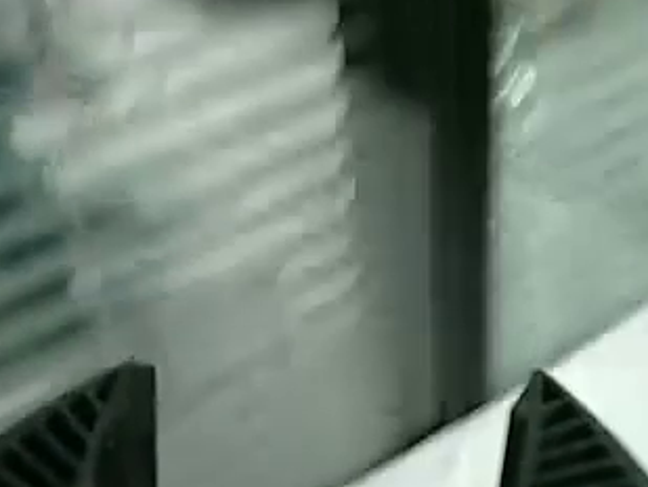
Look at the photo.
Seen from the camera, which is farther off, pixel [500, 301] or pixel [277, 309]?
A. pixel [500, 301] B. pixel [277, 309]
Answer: A
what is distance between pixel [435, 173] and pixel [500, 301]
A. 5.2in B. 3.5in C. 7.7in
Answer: A
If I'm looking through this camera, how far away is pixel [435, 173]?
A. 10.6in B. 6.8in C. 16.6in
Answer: C
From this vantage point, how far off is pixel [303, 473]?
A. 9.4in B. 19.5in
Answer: B
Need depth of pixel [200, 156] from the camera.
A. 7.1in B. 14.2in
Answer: B
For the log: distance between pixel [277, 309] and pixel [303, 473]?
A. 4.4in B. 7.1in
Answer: A
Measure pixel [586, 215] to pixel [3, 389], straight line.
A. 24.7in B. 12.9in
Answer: B
